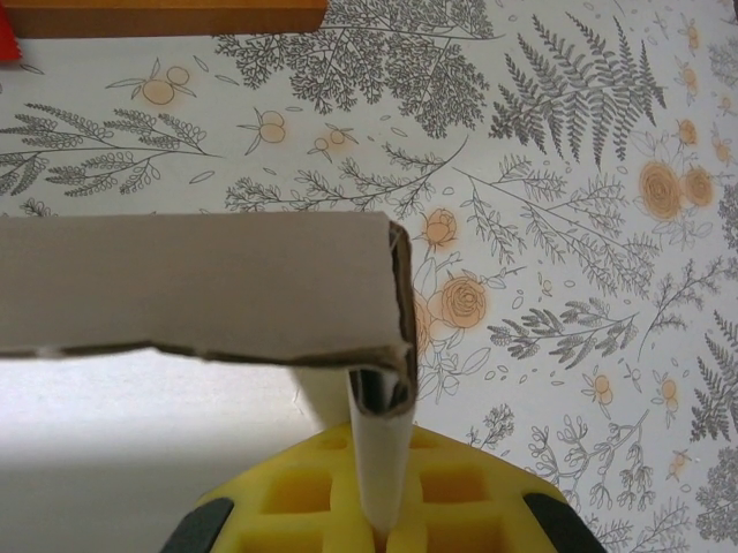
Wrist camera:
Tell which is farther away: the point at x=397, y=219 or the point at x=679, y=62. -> It would be the point at x=679, y=62.
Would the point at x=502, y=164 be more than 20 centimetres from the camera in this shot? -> Yes
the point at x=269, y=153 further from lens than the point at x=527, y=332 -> No
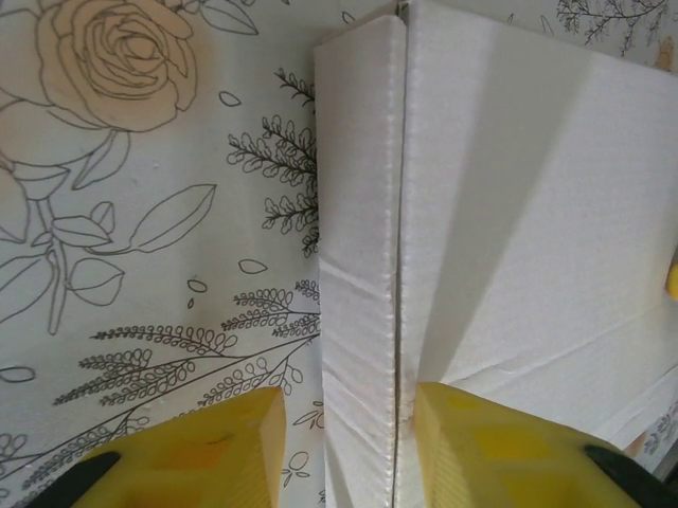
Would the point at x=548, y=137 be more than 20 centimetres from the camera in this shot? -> No
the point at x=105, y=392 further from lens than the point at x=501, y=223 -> No
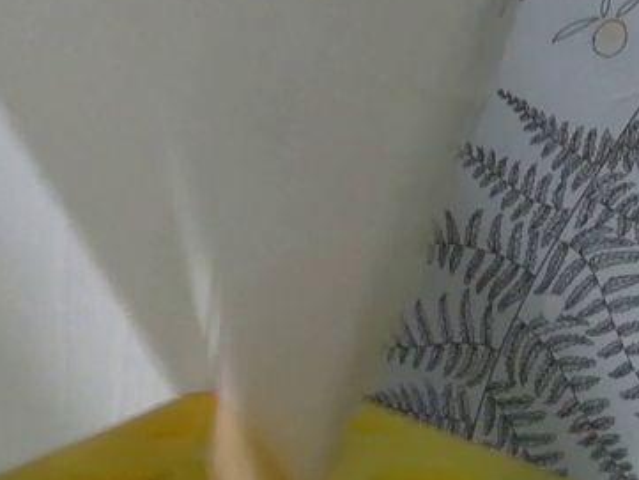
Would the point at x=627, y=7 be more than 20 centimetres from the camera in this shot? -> No
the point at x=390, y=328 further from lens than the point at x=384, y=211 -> Yes
